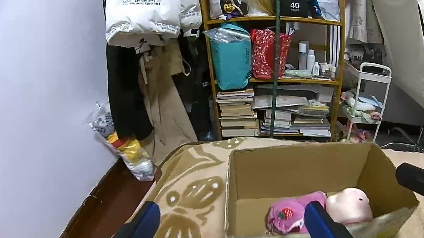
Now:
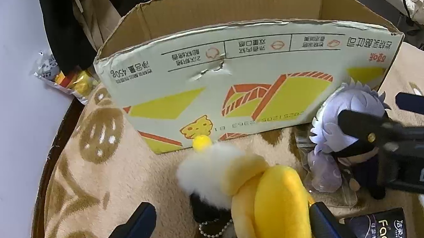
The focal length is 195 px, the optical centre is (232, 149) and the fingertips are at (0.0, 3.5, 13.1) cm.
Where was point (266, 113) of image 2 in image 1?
out of view
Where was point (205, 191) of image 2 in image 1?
out of view
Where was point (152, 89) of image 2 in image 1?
out of view
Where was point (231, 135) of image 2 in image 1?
out of view
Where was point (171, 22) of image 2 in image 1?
[256, 172]
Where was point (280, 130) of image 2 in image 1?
out of view
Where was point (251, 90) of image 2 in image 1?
out of view
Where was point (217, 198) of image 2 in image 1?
out of view
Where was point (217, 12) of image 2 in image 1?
[292, 166]
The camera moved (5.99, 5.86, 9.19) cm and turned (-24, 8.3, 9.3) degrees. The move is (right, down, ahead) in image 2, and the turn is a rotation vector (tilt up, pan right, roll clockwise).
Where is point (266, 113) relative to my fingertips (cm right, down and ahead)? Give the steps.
In image 1: out of view, so can't triangulate
Depth ≈ 16.1 cm
Right of the camera ≈ 2.9 cm
Down from the camera ≈ -3.1 cm
From the fingertips = (right, down, depth) − fingertips = (2.9, -3.1, 16.1) − (0.0, 3.5, 13.1) = (2.9, -6.6, 3.0) cm
If I closed now, would that point be between the fingertips? no
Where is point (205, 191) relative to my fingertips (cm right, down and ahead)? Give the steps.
In image 1: out of view, so can't triangulate
Depth ≈ 12.2 cm
Right of the camera = (x − centre x) × depth ÷ focal length = (205 − 232) × 12.2 ÷ 195 = -1.7 cm
Down from the camera = (y − centre y) × depth ÷ focal length = (191 − 149) × 12.2 ÷ 195 = 2.6 cm
From the fingertips = (right, down, depth) − fingertips = (-1.7, 2.6, 12.2) − (0.0, 3.5, 13.1) = (-1.7, -0.9, -0.9) cm
If I closed now, would that point be between the fingertips? yes
